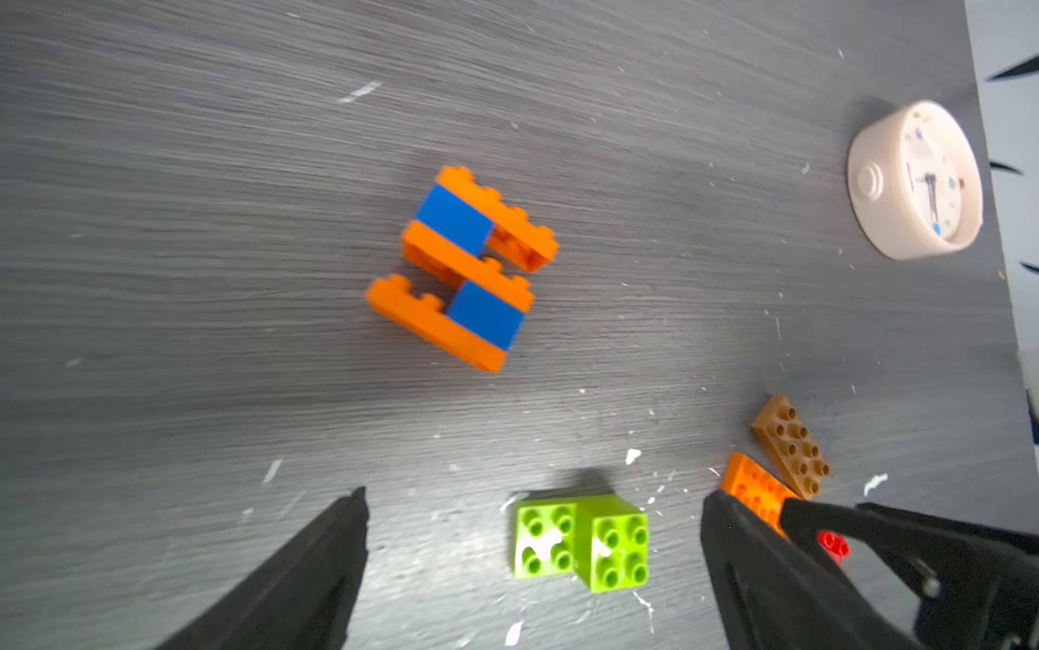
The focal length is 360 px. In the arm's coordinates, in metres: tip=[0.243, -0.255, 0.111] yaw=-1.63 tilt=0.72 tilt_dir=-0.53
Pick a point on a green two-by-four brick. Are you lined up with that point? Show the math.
Green two-by-four brick: at (586, 535)
Where the gripper would land, going straight down: (455, 451)
Error right in the picture ≈ 0.061 m
Error up in the picture ≈ -0.038 m
Picture right, in the arm's axes = (cos(yaw), sin(yaw)) = (cos(-1.63), sin(-1.63)) = (-0.059, -0.998)
Picture up, in the arm's axes = (-sin(yaw), cos(yaw)) = (0.998, -0.059)
Move = error right * picture right + error up * picture up = 0.061 * (-0.059, -0.998) + (-0.038) * (0.998, -0.059) = (-0.042, -0.059) m
Goal = tip + move = (0.243, -0.255) + (-0.042, -0.059) = (0.201, -0.314) m
Length of the move = sqrt((-0.042)^2 + (-0.059)^2) = 0.072 m
Lined up (within 0.02 m)? 0.072 >= 0.02, so no
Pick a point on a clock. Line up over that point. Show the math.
Clock: at (914, 179)
Where the gripper would land, going straight down: (455, 451)
Error right in the picture ≈ 0.381 m
Error up in the picture ≈ 0.189 m
Picture right, in the arm's axes = (cos(yaw), sin(yaw)) = (cos(-1.63), sin(-1.63)) = (-0.059, -0.998)
Picture up, in the arm's axes = (-sin(yaw), cos(yaw)) = (0.998, -0.059)
Move = error right * picture right + error up * picture up = 0.381 * (-0.059, -0.998) + 0.189 * (0.998, -0.059) = (0.166, -0.391) m
Goal = tip + move = (0.243, -0.255) + (0.166, -0.391) = (0.409, -0.646) m
Length of the move = sqrt(0.166^2 + (-0.391)^2) = 0.425 m
Lined up to begin with (within 0.02 m)? 0.425 >= 0.02, so no
